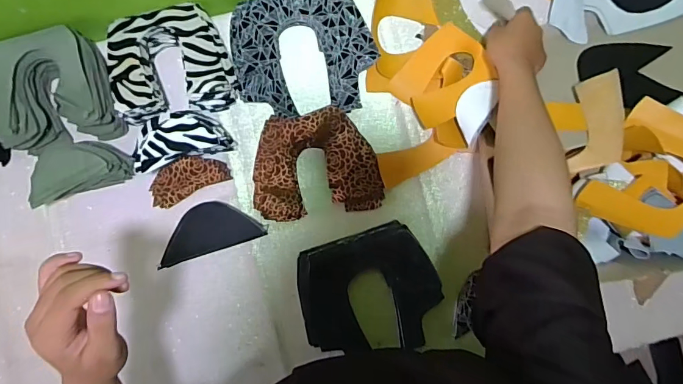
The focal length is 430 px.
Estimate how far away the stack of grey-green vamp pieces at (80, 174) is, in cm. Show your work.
Edge pixels: (30, 186), (130, 156)
Actual span ≈ 14.2 cm
Span in the image = sqrt((130 - 30)^2 + (186 - 156)^2) = 104 px
Distance from the camera = focal length * actual span / span in the image = 430 * 14.2 / 104 = 58.7 cm
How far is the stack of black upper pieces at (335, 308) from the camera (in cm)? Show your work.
Edge pixels: (297, 286), (442, 286)
Actual span ≈ 20.3 cm
Span in the image = 442 - 297 = 145 px
Distance from the camera = focal length * actual span / span in the image = 430 * 20.3 / 145 = 60.2 cm
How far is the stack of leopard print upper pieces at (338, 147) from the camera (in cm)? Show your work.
Edge pixels: (253, 181), (383, 181)
Actual span ≈ 18.0 cm
Span in the image = 383 - 253 = 130 px
Distance from the camera = focal length * actual span / span in the image = 430 * 18.0 / 130 = 59.5 cm
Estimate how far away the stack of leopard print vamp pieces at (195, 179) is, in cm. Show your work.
Edge pixels: (152, 205), (229, 169)
Actual span ≈ 12.0 cm
Span in the image = sqrt((229 - 152)^2 + (205 - 169)^2) = 85 px
Distance from the camera = focal length * actual span / span in the image = 430 * 12.0 / 85 = 60.7 cm
